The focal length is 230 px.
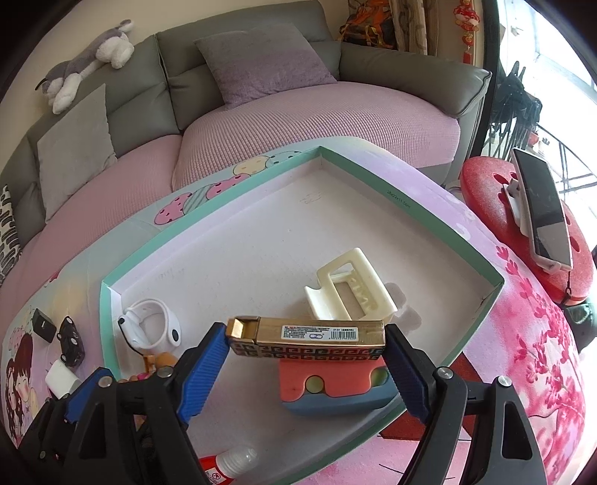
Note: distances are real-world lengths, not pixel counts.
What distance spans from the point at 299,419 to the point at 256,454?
3.9 cm

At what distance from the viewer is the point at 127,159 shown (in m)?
0.517

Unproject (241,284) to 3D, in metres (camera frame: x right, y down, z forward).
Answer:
(-0.050, 0.017, 0.184)

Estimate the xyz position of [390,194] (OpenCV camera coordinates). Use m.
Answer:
(0.080, -0.063, 0.192)

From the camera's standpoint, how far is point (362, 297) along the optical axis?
0.135 m

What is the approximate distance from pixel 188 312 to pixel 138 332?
4.9 cm

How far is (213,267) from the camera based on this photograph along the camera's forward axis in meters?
0.198

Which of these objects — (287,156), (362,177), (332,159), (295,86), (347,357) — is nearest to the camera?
(347,357)

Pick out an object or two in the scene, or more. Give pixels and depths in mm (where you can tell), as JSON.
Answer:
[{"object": "white smartwatch", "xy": [149, 325], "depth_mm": 172}, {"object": "orange-and-blue block", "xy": [336, 388], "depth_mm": 113}, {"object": "phone", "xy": [541, 209]}, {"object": "shallow teal-rimmed tray", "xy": [410, 209], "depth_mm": 179}, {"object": "gold patterned box", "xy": [310, 336], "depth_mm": 99}]

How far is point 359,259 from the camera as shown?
0.145 m

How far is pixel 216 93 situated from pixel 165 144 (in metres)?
0.263

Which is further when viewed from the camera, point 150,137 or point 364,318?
point 150,137

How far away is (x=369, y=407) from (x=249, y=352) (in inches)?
2.98

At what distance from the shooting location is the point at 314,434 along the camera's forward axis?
114 mm

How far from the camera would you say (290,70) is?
0.566 metres

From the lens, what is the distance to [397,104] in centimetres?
46.6

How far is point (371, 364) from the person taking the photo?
117 mm

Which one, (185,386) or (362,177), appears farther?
(362,177)
